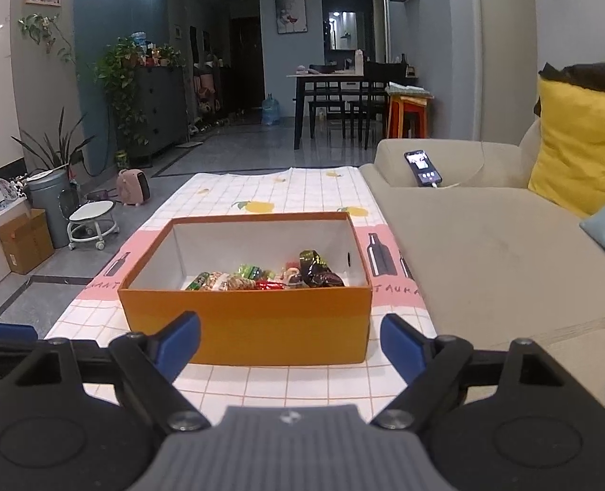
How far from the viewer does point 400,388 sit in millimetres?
376

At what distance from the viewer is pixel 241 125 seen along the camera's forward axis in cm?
489.6

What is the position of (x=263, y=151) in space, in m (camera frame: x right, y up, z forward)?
(-0.379, 0.920, 3.387)

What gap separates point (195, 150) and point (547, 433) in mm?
3892

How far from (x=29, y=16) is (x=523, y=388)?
9.045ft

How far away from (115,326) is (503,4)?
299.6cm

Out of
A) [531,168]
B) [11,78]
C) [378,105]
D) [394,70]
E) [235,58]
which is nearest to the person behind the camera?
[531,168]

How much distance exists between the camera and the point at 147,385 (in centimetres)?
6.7

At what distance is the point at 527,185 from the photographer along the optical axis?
40.85 inches

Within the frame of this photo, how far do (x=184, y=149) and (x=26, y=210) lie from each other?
7.780ft

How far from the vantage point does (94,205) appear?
64.81 inches

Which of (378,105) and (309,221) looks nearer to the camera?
(309,221)

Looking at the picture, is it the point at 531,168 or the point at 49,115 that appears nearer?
the point at 531,168

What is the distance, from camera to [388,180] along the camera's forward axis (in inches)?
43.59

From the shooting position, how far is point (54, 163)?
1.75 meters

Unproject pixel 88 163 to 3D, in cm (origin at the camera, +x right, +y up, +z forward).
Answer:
(-175.1, 66.5, 248.1)

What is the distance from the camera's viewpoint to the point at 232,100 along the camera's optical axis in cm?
554.4

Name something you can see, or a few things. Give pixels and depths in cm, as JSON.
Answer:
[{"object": "phone", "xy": [422, 169], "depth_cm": 105.6}, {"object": "beige sofa", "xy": [486, 237], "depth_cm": 68.7}]
